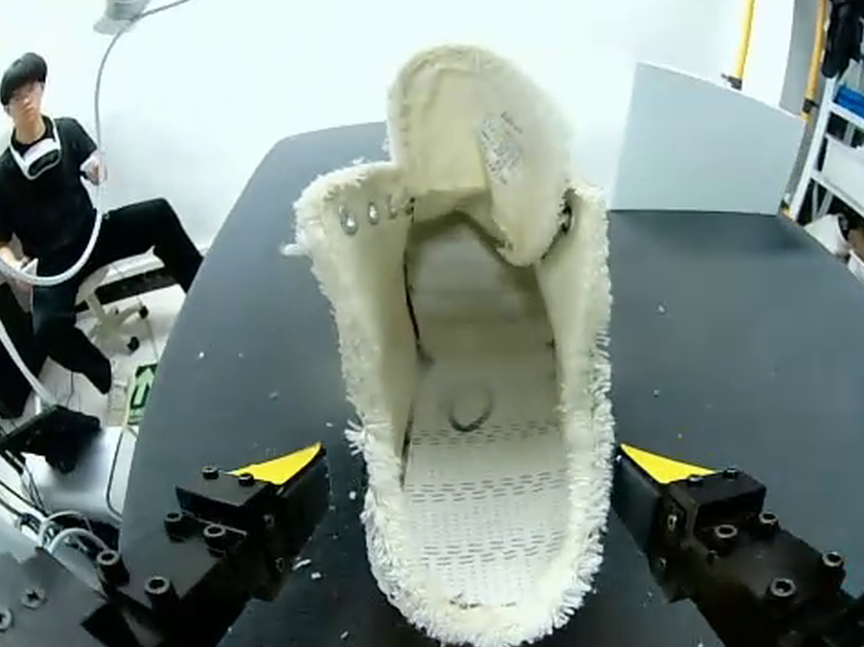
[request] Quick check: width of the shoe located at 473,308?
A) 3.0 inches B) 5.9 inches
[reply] A
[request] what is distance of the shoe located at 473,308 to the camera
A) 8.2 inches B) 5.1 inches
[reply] A
